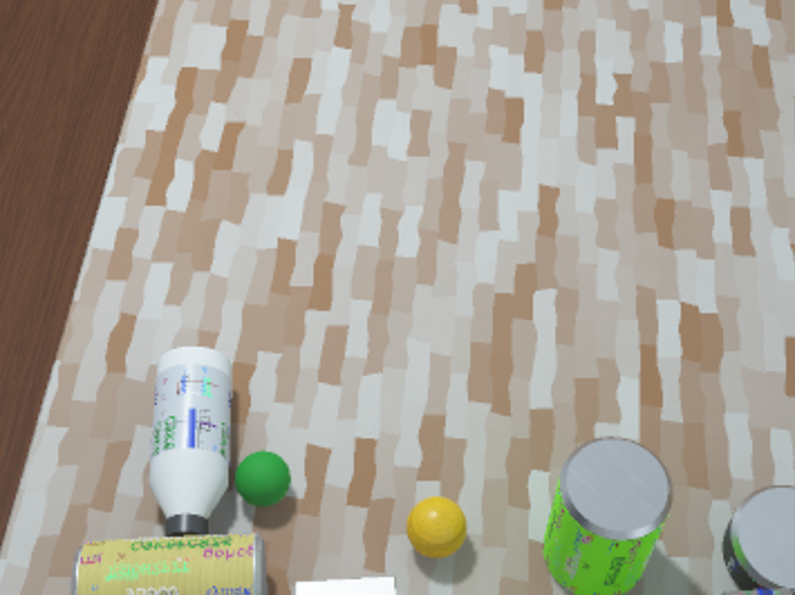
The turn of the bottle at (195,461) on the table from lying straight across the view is 87°.
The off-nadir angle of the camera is 35°.
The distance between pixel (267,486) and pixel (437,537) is 0.13 metres.
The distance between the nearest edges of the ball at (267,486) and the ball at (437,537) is 0.09 metres.
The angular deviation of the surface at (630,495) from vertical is 90°.
